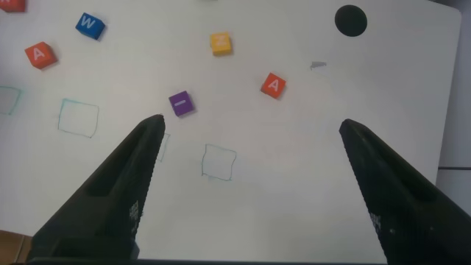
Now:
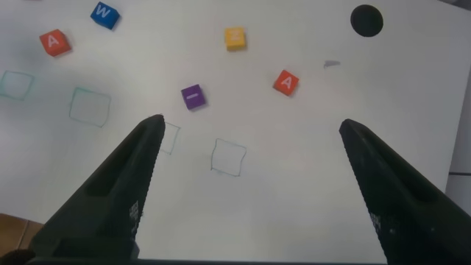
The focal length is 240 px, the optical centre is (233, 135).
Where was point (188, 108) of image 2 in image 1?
[177, 115]
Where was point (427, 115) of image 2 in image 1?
[414, 111]
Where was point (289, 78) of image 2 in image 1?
[276, 81]
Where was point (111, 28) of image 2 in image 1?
[97, 38]
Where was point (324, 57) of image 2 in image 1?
[311, 59]
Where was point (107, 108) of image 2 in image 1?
[96, 118]
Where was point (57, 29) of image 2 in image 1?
[43, 42]
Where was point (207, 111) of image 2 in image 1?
[195, 117]
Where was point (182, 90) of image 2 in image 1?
[170, 98]
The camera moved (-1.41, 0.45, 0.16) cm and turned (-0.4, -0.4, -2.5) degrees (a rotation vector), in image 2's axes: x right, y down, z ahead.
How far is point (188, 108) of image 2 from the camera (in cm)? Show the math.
Same point in image 1: (177, 115)
Lens distortion: small
With the camera's turn undone = (177, 115) rotated by (0.4, 0.4, 2.5) degrees = (180, 111)
Shift in x = 180 - 188 = -8 px, too small to triangulate
Estimated depth: about 36.7 cm
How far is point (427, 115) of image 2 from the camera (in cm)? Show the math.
Same point in image 1: (414, 111)
Lens distortion: small
With the camera's turn undone = (414, 111) rotated by (0.4, 0.4, 2.5) degrees = (418, 117)
Shift in x = 418 - 427 = -9 px, too small to triangulate
Estimated depth: about 40.5 cm
